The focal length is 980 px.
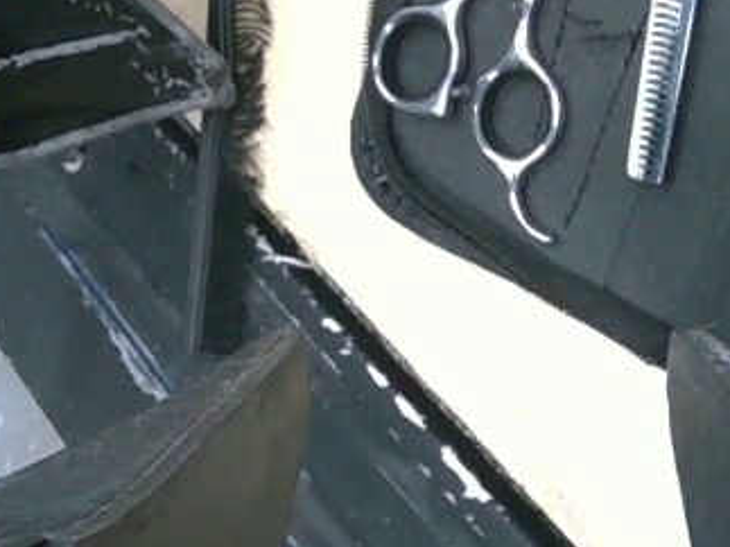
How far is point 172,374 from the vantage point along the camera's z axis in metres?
0.323

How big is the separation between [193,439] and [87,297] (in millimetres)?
257

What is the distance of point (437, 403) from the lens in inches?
10.76

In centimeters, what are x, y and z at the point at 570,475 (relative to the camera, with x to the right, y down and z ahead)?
(5.2, 5.1, 24.7)

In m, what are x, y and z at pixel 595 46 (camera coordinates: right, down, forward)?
(0.055, -0.054, 0.226)

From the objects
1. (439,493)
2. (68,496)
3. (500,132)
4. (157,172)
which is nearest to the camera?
(68,496)

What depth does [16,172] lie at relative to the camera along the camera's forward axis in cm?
36.4

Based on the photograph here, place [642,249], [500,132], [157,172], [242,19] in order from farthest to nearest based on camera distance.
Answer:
[157,172] → [242,19] → [500,132] → [642,249]

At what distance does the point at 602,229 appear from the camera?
22.9 centimetres

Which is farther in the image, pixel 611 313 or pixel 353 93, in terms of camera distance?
pixel 353 93

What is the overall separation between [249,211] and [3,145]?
3.29 inches

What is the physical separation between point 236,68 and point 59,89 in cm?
6.7

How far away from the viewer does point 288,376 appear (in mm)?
133

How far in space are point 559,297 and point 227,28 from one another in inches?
5.42

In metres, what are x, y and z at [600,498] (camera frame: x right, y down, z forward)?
(0.058, 0.055, 0.242)

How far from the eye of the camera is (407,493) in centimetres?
27.4

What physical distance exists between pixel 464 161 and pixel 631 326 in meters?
0.061

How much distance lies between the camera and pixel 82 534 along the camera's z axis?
0.243 feet

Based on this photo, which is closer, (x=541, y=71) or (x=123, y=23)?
(x=541, y=71)

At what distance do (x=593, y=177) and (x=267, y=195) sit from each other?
109 millimetres

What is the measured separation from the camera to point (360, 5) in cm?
27.5

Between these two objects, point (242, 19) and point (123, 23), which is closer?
point (123, 23)

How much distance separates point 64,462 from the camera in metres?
0.094
